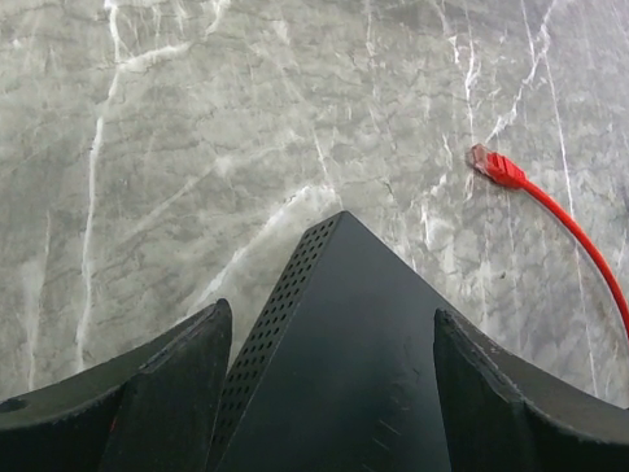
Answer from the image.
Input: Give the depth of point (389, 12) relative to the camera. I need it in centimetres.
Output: 27.4 cm
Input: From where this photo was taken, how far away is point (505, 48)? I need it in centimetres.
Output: 34.6 cm
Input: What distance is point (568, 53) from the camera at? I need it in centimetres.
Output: 41.3 cm
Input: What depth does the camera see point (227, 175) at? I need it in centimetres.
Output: 18.5 cm
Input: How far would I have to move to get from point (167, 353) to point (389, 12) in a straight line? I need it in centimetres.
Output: 23.4 cm
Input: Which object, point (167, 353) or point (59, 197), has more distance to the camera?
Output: Point (59, 197)
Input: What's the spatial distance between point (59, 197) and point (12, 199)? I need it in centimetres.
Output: 1.1 cm
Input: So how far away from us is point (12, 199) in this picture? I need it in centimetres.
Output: 14.3 cm
